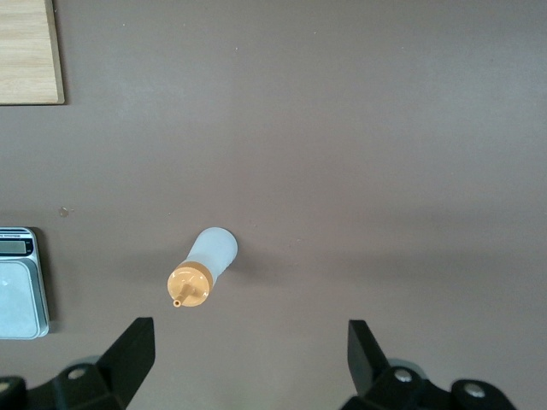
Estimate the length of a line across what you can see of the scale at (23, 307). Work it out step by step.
Real size ≈ 19.5 cm
Edges: (24, 228), (24, 338)
Size in pixels = 338 - 228 = 110 px
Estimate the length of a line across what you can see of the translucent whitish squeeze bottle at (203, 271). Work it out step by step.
Real size ≈ 4.7 cm
Edges: (186, 258), (215, 279)
Size in pixels = sqrt((215 - 186)^2 + (279 - 258)^2) = 36 px
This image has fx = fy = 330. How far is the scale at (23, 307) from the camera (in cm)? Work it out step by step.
Depth = focal length * real size / size in pixels = 330 * 19.5 / 110 = 58.5 cm
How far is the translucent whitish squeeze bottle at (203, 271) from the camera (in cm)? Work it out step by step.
Depth = focal length * real size / size in pixels = 330 * 4.7 / 36 = 43.1 cm
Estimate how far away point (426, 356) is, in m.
0.58
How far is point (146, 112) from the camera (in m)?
0.52
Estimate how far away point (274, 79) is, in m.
0.50
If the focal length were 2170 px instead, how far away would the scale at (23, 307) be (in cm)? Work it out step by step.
Depth = focal length * real size / size in pixels = 2170 * 19.5 / 110 = 384.7 cm
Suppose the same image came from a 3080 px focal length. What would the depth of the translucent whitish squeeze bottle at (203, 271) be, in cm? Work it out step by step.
Depth = focal length * real size / size in pixels = 3080 * 4.7 / 36 = 402.1 cm
